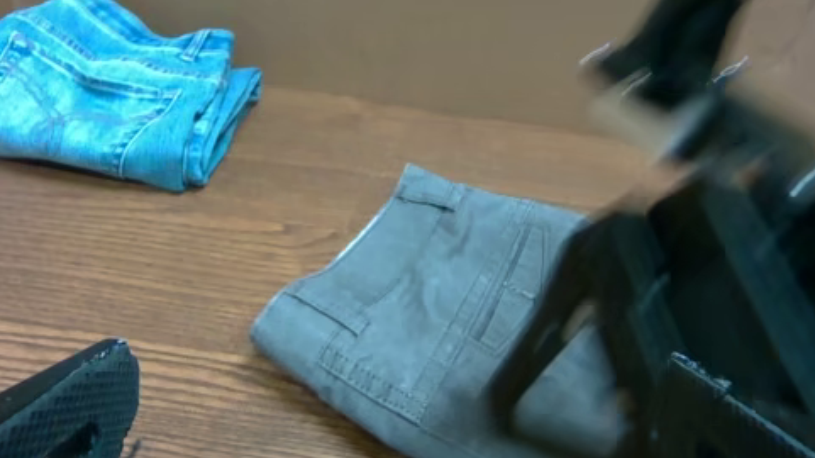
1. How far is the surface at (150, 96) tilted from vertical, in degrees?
67
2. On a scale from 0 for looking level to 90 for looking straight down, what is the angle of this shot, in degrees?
36
